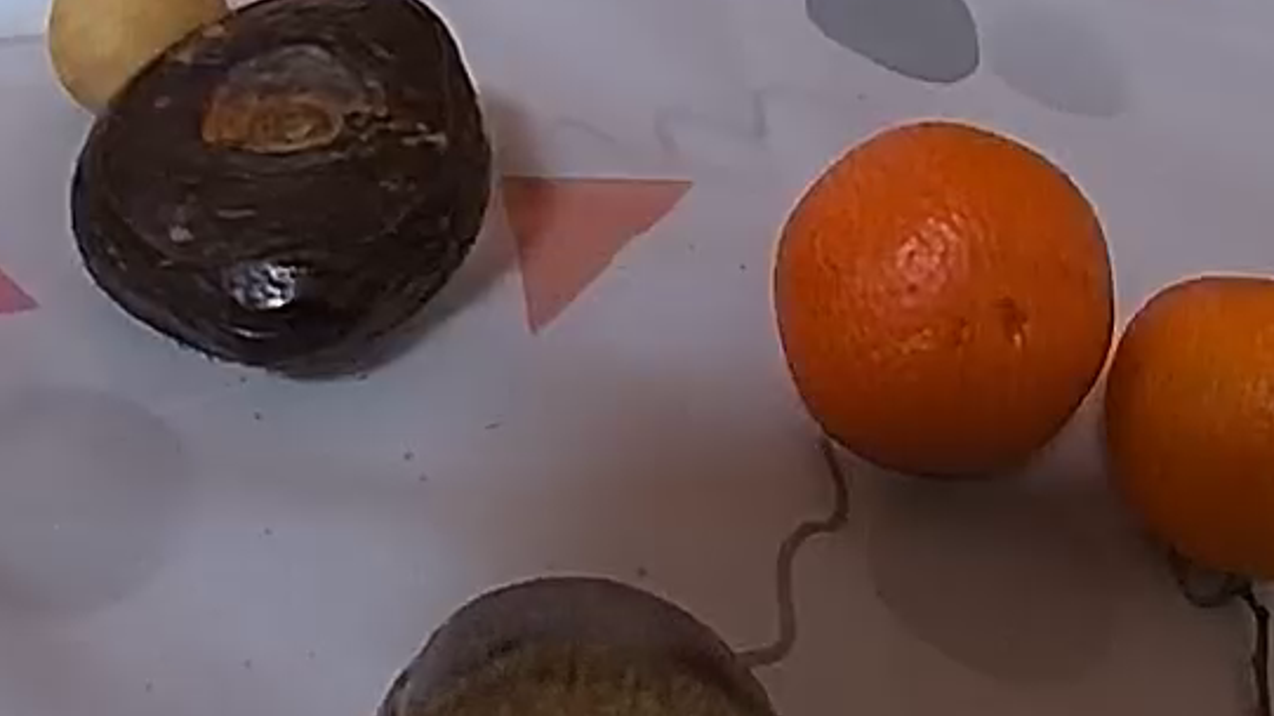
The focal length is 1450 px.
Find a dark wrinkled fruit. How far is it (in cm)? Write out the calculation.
Position in the image: (286, 187)
Opposite edges: (134, 314), (453, 45)
Size in the image = sqrt((453 - 134)^2 + (314 - 45)^2) = 417 px
Actual size ≈ 4.7 cm
Depth = focal length * actual size / size in the image = 1450 * 4.7 / 417 = 16.3 cm
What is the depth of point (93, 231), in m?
0.15
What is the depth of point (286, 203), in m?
0.15
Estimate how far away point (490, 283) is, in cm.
17.7
